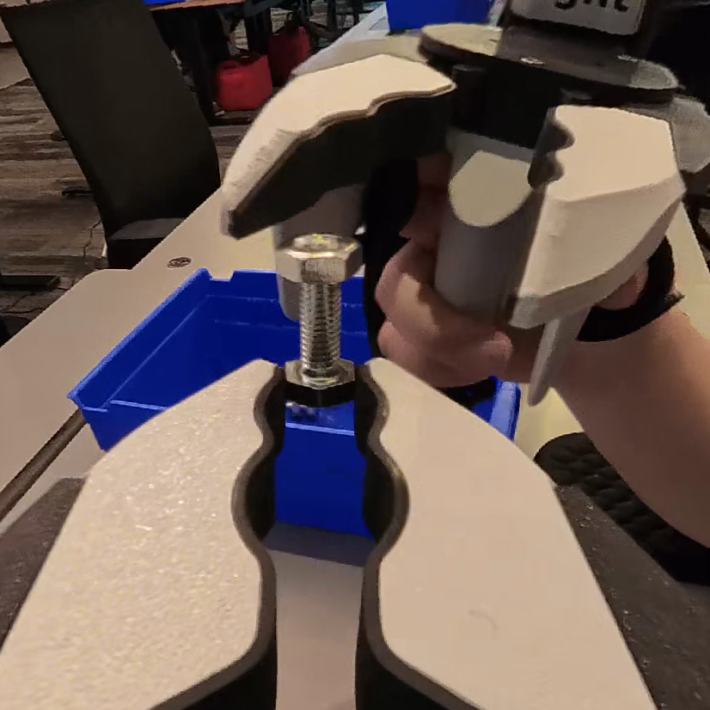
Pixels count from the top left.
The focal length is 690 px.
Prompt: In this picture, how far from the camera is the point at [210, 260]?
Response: 992 mm

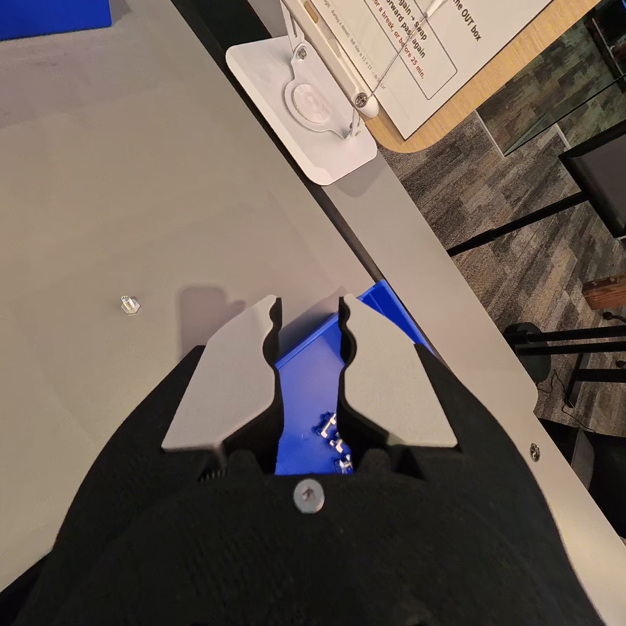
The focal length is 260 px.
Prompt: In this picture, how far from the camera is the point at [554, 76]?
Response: 2952 mm

